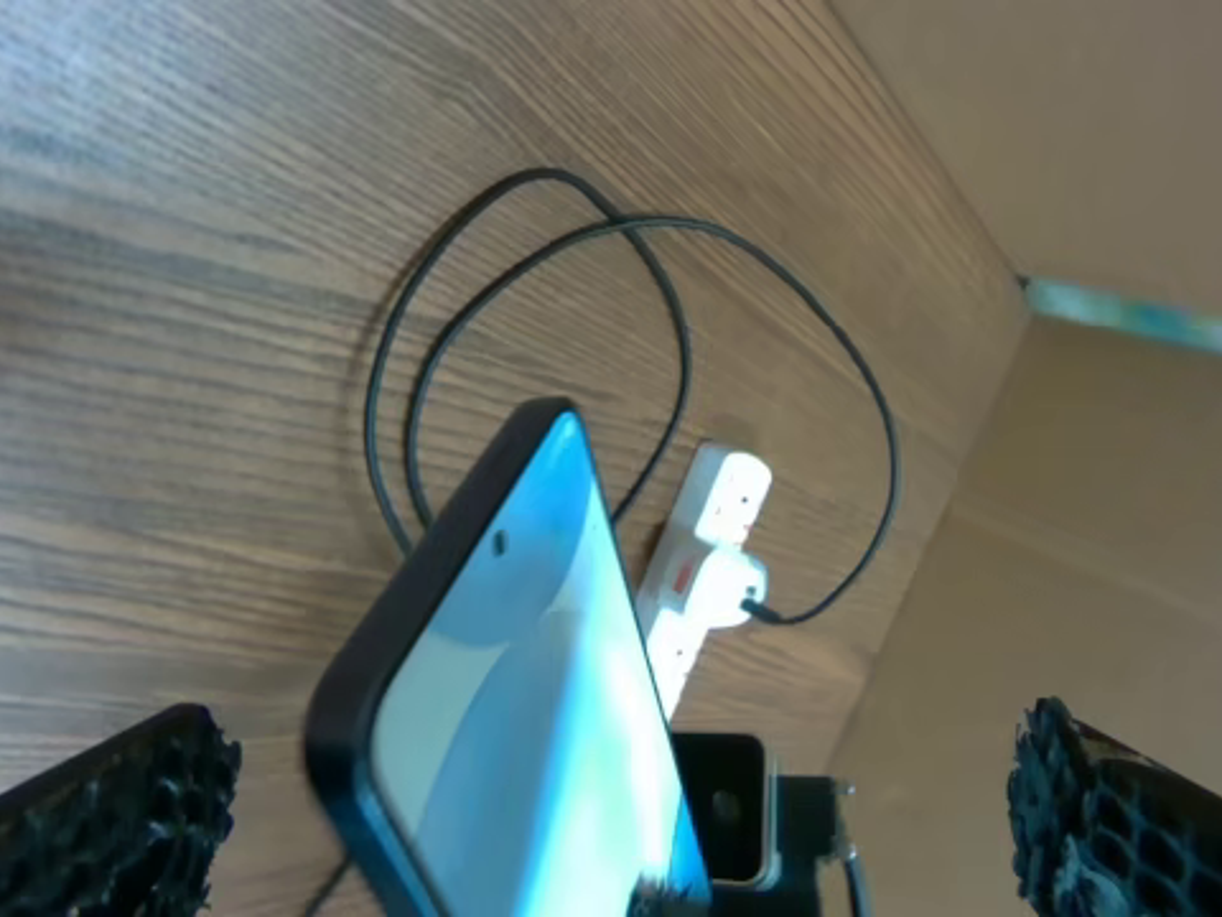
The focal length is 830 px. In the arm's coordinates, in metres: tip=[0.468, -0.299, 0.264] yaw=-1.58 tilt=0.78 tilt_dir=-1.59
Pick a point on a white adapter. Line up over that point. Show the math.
White adapter: pixel (701, 576)
Spot straight below the gripper: (520, 670)
Offset right in the image ≈ 0.262 m
Offset up in the image ≈ -0.203 m (measured in the arm's xy plane; from this camera angle, the point appears above the landing spot)
Image right, in the arm's axes = (cos(yaw), sin(yaw)) = (cos(-1.58), sin(-1.58)) = (-0.009, -1.000)
Image up, in the arm's axes = (-sin(yaw), cos(yaw)) = (1.000, -0.009)
Move = offset right * image right + offset up * image up = 0.262 * (-0.009, -1.000) + (-0.203) * (1.000, -0.009) = (-0.205, -0.260) m
New position = tip + move = (0.468, -0.299) + (-0.205, -0.260) = (0.263, -0.559) m
Length of the move = sqrt((-0.205)^2 + (-0.260)^2) = 0.331 m
Lined up to begin with (within 0.02 m)? 0.331 >= 0.02, so no
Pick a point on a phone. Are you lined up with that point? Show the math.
Phone: pixel (487, 737)
Spot straight below the gripper: (520, 670)
Offset right in the image ≈ -0.009 m
Offset up in the image ≈ -0.002 m
Image right, in the arm's axes = (cos(yaw), sin(yaw)) = (cos(-1.58), sin(-1.58)) = (-0.009, -1.000)
Image up, in the arm's axes = (-sin(yaw), cos(yaw)) = (1.000, -0.009)
Move = offset right * image right + offset up * image up = -0.009 * (-0.009, -1.000) + (-0.002) * (1.000, -0.009) = (-0.002, 0.009) m
New position = tip + move = (0.468, -0.299) + (-0.002, 0.009) = (0.466, -0.290) m
Length of the move = sqrt((-0.002)^2 + 0.009^2) = 0.009 m
Lined up (within 0.02 m)? 0.009 < 0.02, so yes
